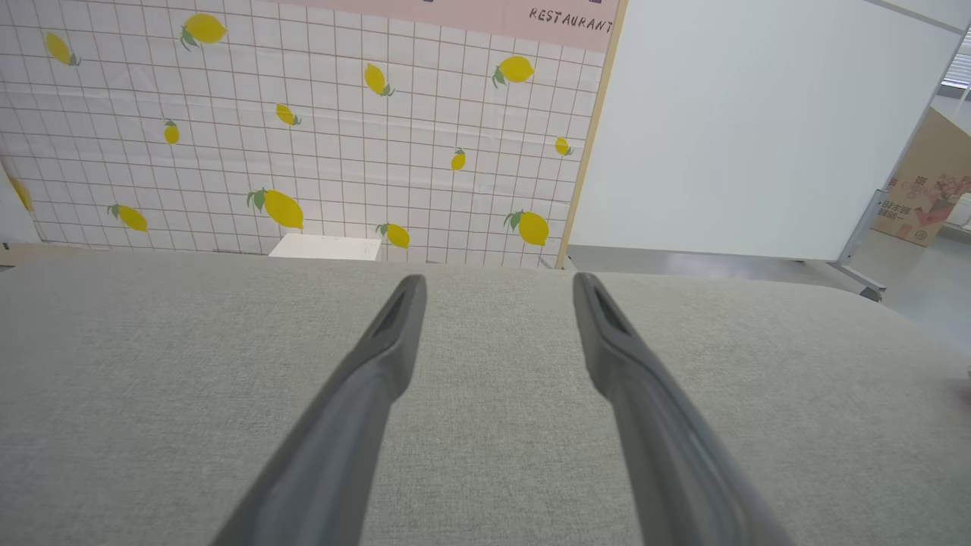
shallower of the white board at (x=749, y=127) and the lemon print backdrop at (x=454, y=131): the lemon print backdrop
